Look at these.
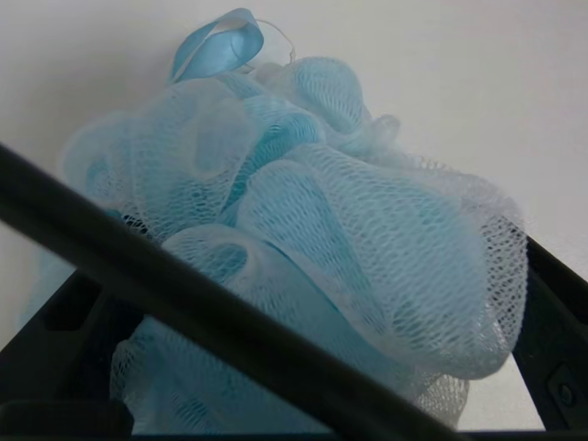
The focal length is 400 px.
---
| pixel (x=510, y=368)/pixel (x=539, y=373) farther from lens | Pixel (x=510, y=368) |
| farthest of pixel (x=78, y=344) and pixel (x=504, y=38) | Pixel (x=504, y=38) |
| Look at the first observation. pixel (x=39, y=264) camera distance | 18.3 cm |
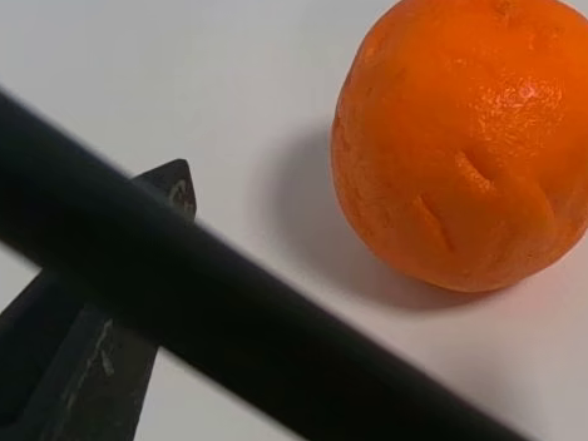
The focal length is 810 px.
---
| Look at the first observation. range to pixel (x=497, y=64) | 16.7 cm |
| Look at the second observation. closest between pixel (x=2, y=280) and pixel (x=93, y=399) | Pixel (x=93, y=399) |
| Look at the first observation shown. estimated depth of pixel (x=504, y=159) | 16.6 cm |
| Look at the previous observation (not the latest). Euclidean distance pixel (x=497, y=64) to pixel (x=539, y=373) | 13.1 cm |
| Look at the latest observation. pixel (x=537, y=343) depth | 20.0 cm |
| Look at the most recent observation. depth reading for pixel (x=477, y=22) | 17.6 cm |
